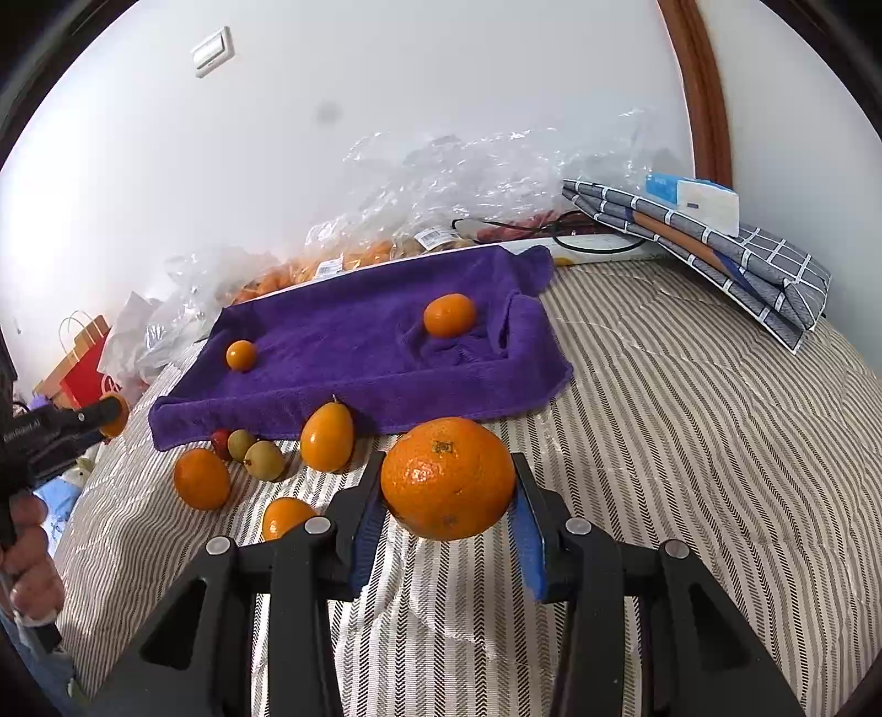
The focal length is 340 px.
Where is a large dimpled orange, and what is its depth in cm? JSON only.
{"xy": [448, 480], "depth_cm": 8.9}
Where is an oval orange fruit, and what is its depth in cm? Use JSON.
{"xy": [326, 437], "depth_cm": 18.0}
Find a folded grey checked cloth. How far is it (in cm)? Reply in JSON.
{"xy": [716, 248], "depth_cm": 20.5}
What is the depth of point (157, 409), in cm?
23.8
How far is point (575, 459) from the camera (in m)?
0.164
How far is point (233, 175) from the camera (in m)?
0.432
